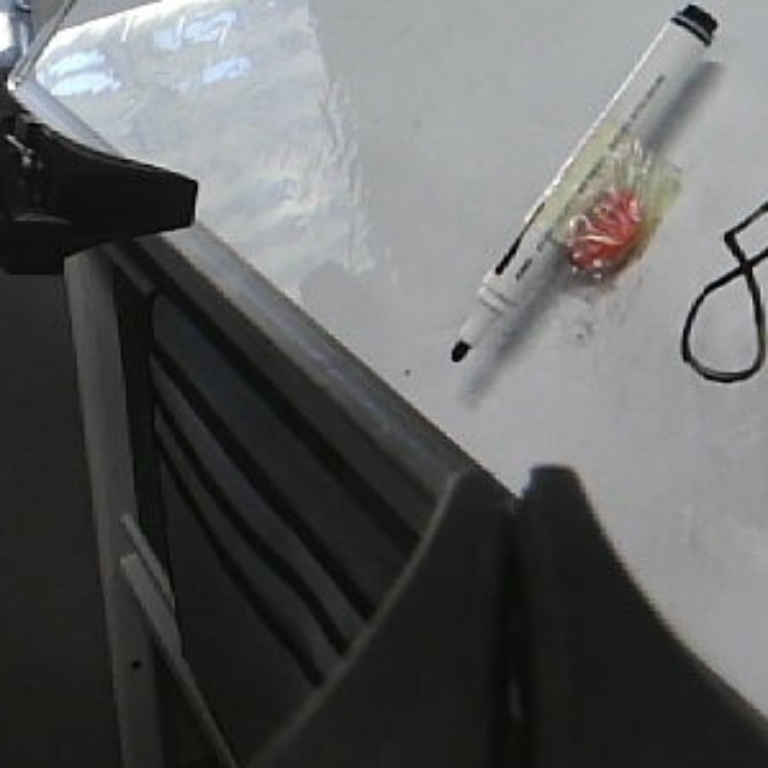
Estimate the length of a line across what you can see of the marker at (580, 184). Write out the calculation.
Actual size ~ 14.6 cm
Opposite edges: (453, 360), (705, 13)
Apparent size = sqrt((705 - 453)**2 + (360 - 13)**2) = 429 px
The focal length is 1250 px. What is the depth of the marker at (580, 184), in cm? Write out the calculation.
Depth = focal length * actual size / apparent size = 1250 * 14.6 / 429 = 42.5 cm
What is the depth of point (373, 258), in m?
0.51
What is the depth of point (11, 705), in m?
1.21
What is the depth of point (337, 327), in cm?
50.2
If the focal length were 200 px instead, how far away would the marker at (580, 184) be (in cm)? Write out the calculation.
Depth = focal length * actual size / apparent size = 200 * 14.6 / 429 = 6.8 cm
